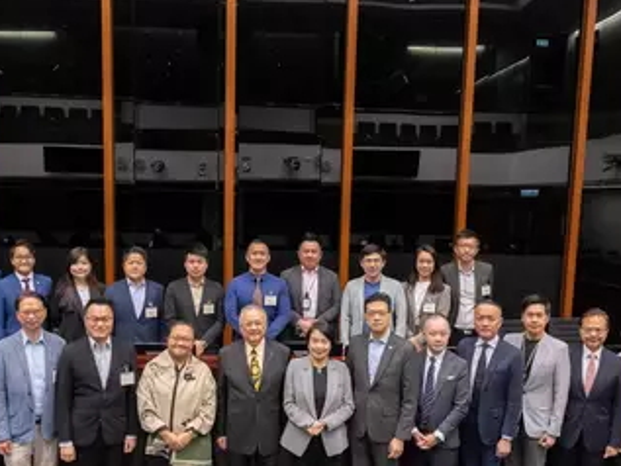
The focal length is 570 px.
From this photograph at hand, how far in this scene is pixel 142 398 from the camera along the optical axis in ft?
10.4

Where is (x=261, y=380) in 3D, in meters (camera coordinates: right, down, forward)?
(-0.29, 0.86, 3.29)

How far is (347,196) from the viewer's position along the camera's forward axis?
5316mm

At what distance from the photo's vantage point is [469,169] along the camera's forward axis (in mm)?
5393

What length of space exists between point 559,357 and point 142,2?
431 centimetres

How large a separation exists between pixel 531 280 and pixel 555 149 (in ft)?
4.13

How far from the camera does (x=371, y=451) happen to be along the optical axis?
11.2ft

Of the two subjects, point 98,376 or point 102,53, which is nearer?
point 98,376

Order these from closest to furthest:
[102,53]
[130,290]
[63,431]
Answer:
[63,431], [130,290], [102,53]

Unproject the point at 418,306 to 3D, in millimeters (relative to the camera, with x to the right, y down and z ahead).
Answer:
(821, 570, 4489)

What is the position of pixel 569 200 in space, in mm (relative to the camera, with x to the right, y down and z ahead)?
(2416, -307, 5531)

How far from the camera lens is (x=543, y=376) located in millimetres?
3419

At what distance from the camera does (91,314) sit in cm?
313

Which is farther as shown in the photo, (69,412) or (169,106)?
(169,106)

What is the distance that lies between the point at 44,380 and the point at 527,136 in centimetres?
455

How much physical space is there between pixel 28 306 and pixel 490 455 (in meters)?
2.82

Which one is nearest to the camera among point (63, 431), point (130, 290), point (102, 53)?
point (63, 431)

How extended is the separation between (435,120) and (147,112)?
265cm

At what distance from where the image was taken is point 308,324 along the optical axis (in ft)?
14.5

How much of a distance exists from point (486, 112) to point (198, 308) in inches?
126

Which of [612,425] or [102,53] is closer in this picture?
[612,425]

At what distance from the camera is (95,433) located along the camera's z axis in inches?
124

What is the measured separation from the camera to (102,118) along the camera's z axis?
16.4 ft
